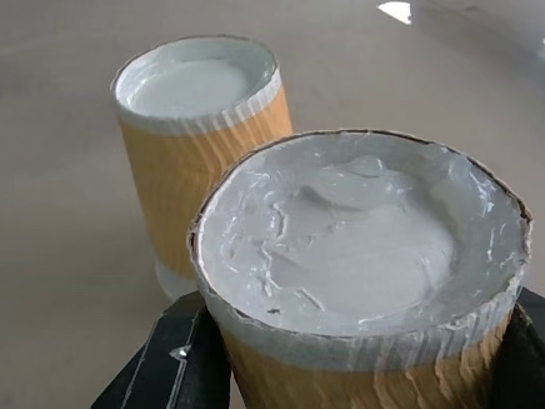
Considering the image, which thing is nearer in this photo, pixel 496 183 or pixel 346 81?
pixel 496 183

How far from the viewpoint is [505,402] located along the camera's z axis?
74mm

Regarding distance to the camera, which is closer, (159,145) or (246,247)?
(246,247)

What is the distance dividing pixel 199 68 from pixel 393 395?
130 mm

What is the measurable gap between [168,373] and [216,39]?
132 millimetres

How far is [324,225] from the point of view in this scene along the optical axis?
0.086 metres

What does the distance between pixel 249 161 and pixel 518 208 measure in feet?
0.161

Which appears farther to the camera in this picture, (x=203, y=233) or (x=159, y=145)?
(x=159, y=145)

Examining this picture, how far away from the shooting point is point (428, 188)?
0.088m

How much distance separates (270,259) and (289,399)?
0.023 meters

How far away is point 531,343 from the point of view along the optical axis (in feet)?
0.226

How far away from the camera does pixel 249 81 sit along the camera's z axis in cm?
16.1

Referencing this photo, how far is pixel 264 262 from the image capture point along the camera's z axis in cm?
8.0

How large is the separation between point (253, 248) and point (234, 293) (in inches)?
0.44

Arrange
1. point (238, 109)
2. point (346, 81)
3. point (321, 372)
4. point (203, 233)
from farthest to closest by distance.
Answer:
point (346, 81)
point (238, 109)
point (203, 233)
point (321, 372)

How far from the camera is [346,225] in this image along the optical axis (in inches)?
3.37

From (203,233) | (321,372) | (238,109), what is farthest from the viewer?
(238,109)

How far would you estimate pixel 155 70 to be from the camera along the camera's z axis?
0.164 metres

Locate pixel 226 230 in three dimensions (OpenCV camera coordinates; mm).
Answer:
(-8, 5, 86)

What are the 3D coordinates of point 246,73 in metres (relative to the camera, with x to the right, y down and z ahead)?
(-0.008, -0.042, 0.164)

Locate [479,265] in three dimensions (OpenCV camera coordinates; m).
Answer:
(0.031, 0.009, 0.072)

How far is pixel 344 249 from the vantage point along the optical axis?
0.081 m

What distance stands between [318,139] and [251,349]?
0.046m
